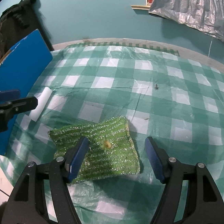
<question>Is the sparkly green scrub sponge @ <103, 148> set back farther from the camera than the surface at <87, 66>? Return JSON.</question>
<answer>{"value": false}</answer>
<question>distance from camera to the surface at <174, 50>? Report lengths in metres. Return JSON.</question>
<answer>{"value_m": 0.670}</answer>
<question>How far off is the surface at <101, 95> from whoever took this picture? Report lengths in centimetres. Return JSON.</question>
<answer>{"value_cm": 16.6}</answer>
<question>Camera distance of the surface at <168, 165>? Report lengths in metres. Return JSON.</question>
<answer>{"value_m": 0.066}</answer>
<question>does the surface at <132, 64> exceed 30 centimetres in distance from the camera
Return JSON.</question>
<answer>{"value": false}</answer>
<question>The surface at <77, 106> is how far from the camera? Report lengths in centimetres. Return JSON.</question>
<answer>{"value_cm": 16.3}</answer>
